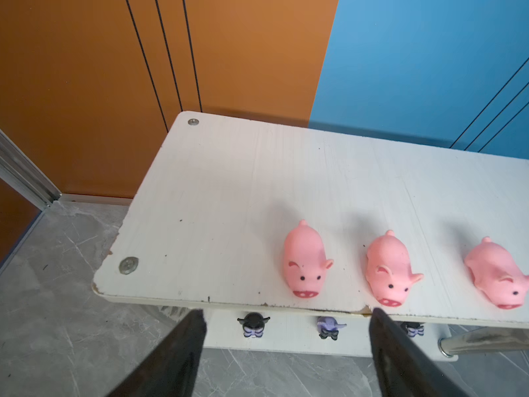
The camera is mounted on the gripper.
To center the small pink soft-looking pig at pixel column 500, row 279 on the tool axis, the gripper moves 16.3cm to the right and 4.1cm down.
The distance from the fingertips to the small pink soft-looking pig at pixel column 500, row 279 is 17.9cm.
